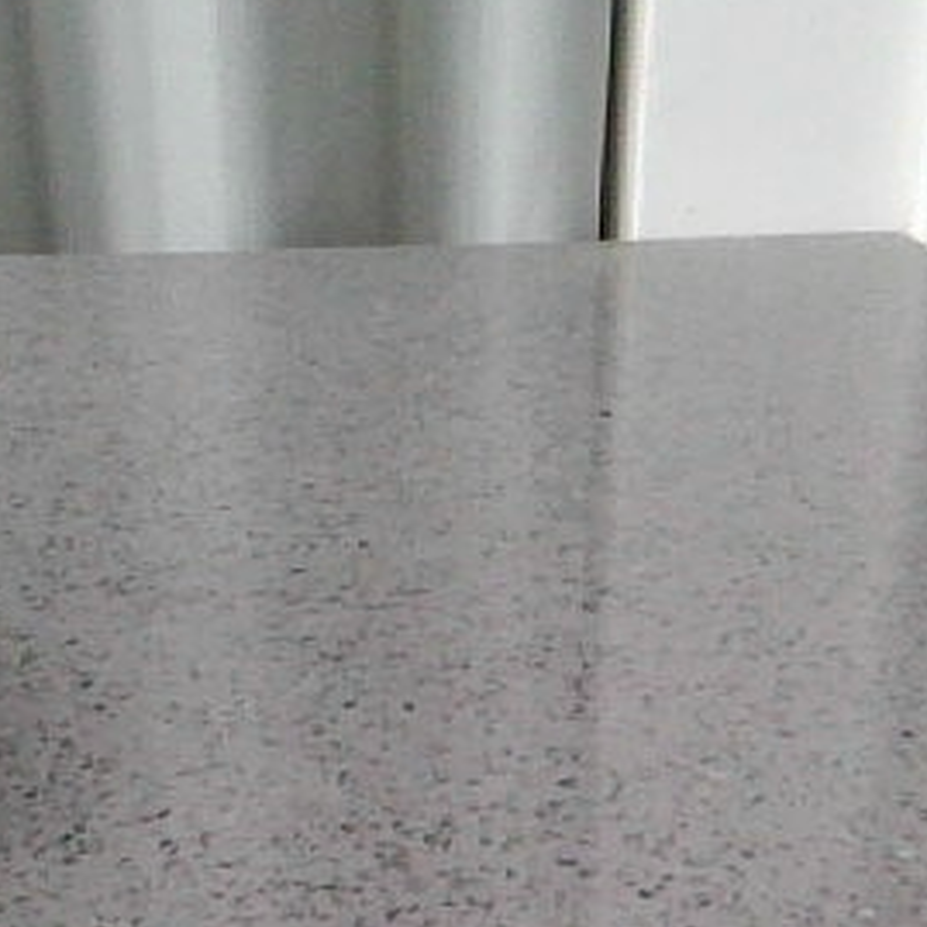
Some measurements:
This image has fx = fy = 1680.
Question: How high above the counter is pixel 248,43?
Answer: approx. 73mm

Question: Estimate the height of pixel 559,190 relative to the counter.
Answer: approx. 18mm

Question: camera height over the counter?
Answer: approx. 157mm

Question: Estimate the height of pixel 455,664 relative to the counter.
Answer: approx. 0mm

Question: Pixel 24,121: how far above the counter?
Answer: approx. 41mm

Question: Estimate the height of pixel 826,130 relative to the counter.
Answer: approx. 40mm

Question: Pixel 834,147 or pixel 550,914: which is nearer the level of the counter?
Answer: pixel 550,914

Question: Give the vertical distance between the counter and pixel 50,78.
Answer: approx. 57mm

